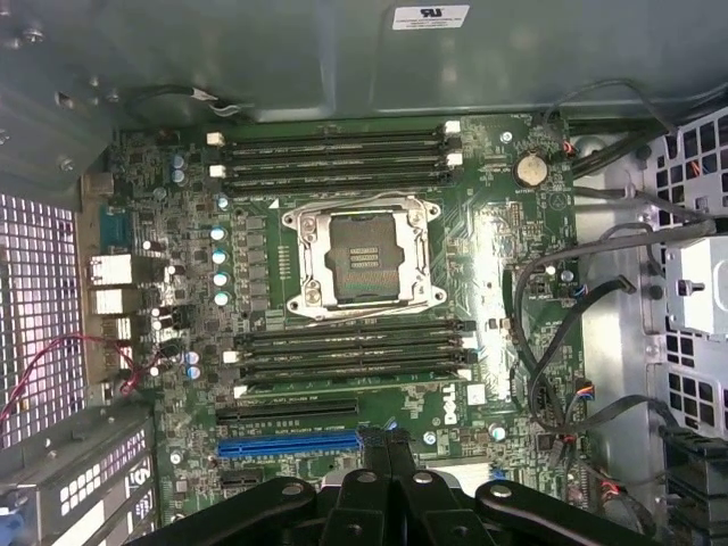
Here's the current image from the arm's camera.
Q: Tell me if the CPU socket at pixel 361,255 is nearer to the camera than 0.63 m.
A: yep
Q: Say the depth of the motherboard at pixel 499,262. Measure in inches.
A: 11.7 in
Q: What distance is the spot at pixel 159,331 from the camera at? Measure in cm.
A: 28.6 cm
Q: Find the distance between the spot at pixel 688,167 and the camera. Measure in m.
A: 0.285 m
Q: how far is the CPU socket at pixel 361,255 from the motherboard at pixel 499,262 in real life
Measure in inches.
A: 3.6 in
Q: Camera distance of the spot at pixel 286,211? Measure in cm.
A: 29.2 cm
